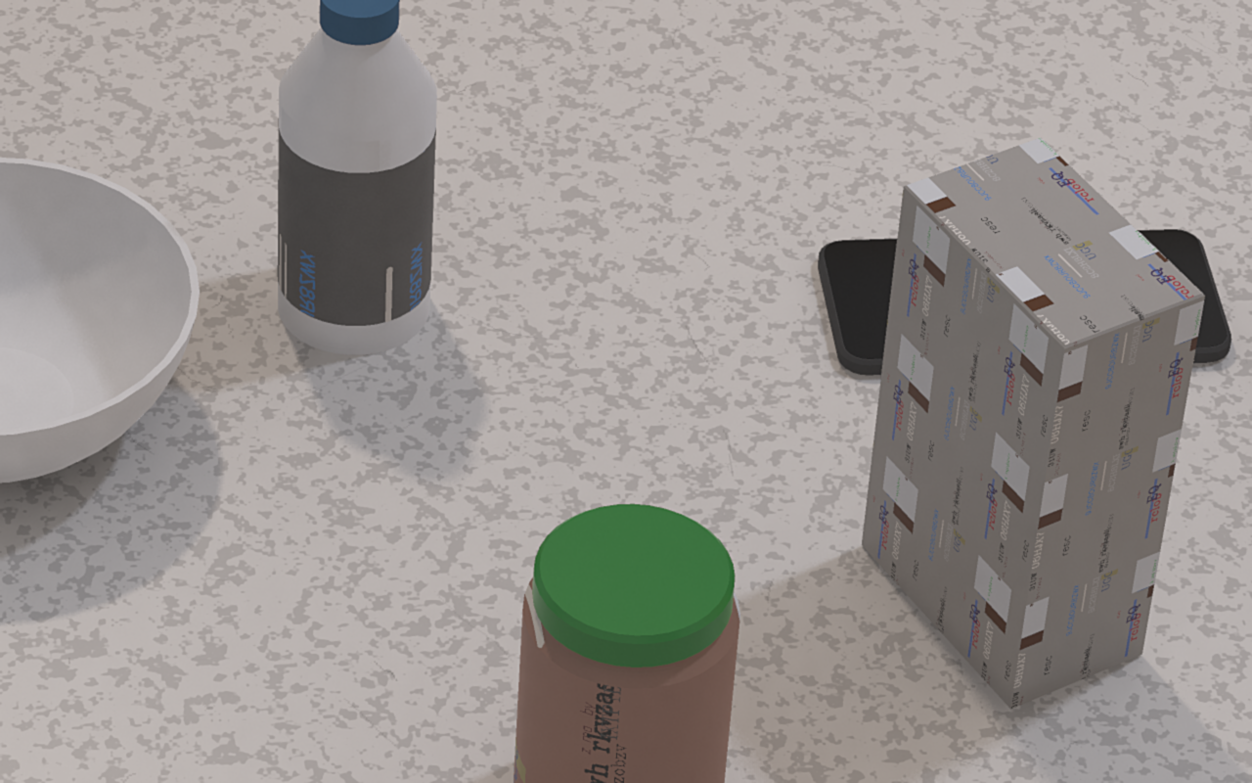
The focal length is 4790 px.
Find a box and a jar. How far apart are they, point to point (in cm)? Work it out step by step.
Box: pixel (1028, 419), depth ≈ 166.3 cm
Jar: pixel (627, 652), depth ≈ 159.9 cm
Offset in the image plane ≈ 15.9 cm
Depth offset = 166.3 - 159.9 = 6.4 cm
Straight-line distance = sqrt(offset in the image plane^2 + depth offset^2) = sqrt(15.9^2 + 6.4^2) = 17.1 cm
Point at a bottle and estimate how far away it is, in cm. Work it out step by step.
Pixel: (356, 183)
Edge pixels: (278, 175), (433, 178)
Size in the image = sqrt((433 - 278)^2 + (178 - 175)^2) = 155 px
True size ≈ 5.9 cm
Distance from the camera = focal length * true size / size in the image = 4790 * 5.9 / 155 = 182.3 cm
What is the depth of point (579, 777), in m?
1.639
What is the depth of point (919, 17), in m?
2.053
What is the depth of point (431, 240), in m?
1.866
